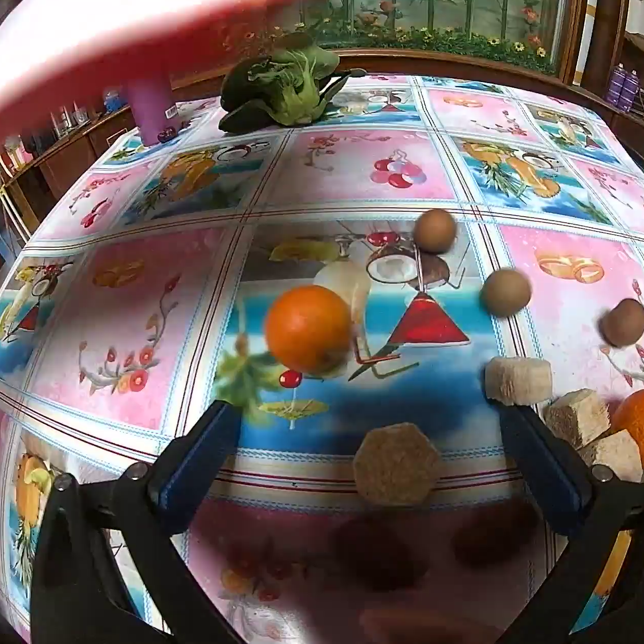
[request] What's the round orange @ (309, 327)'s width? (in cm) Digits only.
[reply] 3.1
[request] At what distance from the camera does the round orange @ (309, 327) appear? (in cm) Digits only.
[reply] 10.1
